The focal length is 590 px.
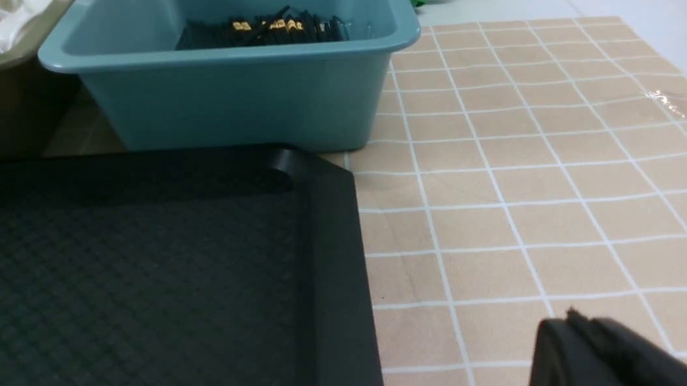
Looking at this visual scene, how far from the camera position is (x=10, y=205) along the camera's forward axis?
358 mm

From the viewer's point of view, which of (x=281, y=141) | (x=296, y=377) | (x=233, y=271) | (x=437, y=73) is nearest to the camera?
(x=296, y=377)

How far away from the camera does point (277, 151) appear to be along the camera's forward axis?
36.3 centimetres

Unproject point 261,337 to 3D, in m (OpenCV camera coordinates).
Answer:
(-0.038, 0.066, 0.270)

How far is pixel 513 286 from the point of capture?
0.956ft

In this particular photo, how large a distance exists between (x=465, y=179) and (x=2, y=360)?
259 millimetres

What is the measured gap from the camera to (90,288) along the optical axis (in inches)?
11.87

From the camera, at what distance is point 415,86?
0.454 m

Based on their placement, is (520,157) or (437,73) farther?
(437,73)

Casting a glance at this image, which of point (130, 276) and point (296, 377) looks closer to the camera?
point (296, 377)

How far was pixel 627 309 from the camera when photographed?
0.907 ft

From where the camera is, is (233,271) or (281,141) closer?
(233,271)

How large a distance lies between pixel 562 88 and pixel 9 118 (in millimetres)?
375

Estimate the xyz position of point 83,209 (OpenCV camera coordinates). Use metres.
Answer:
(-0.152, 0.010, 0.351)

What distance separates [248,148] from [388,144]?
3.61 inches

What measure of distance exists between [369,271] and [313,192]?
0.050m

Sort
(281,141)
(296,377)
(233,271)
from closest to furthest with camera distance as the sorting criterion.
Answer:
(296,377), (233,271), (281,141)

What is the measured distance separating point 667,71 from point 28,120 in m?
0.455

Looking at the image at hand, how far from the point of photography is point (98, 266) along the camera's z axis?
31.3 cm

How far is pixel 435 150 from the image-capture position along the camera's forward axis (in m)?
0.387

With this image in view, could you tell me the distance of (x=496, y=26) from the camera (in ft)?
1.752

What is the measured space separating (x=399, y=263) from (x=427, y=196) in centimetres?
6.0

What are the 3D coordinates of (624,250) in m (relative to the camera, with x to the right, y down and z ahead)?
(0.148, 0.030, 0.307)
